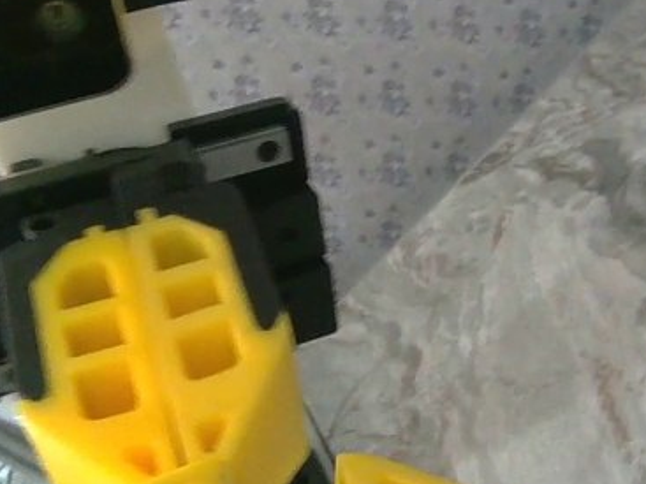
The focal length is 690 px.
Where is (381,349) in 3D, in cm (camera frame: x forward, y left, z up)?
(69.1, -5.7, -10.6)

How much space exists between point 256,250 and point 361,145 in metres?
0.68

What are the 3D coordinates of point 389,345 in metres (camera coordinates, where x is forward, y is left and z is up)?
(0.686, -0.065, -0.102)

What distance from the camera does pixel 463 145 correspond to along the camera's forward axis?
84.7 centimetres

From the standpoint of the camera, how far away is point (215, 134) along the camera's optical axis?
178 mm

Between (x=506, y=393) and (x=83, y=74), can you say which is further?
(x=506, y=393)

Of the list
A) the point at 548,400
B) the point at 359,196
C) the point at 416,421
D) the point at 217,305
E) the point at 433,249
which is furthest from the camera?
the point at 359,196

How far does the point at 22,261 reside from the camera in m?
0.14

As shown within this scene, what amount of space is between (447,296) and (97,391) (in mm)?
572

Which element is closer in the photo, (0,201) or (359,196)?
(0,201)

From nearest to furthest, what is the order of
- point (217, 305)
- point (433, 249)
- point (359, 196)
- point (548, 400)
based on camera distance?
1. point (217, 305)
2. point (548, 400)
3. point (433, 249)
4. point (359, 196)

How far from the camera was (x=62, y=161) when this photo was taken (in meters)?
0.17

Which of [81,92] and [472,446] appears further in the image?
[472,446]

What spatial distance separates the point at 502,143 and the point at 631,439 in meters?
0.39

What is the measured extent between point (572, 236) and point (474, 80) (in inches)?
11.31

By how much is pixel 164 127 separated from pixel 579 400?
0.42 meters

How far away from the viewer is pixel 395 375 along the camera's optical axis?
0.65m

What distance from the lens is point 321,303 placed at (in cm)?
20.4

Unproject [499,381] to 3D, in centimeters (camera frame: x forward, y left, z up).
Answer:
(56.2, -14.0, -11.1)

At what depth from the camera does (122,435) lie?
0.12 m

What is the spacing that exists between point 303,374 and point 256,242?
0.63 meters

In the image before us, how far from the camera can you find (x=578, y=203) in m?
0.63

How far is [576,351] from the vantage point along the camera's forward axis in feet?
1.74
